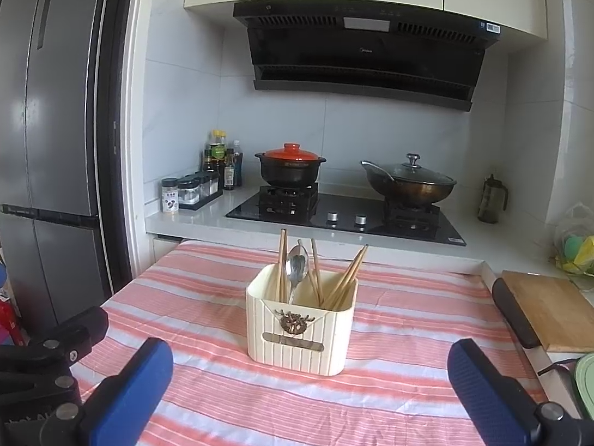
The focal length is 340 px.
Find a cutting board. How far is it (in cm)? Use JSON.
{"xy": [567, 324], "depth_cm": 50.1}
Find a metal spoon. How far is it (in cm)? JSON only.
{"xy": [297, 260], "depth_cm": 57.0}
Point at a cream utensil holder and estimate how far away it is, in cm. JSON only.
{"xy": [301, 336], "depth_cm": 48.3}
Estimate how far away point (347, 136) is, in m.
1.369
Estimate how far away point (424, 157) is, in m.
1.339
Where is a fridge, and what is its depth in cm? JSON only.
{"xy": [64, 287], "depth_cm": 110.3}
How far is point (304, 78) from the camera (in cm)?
122.8
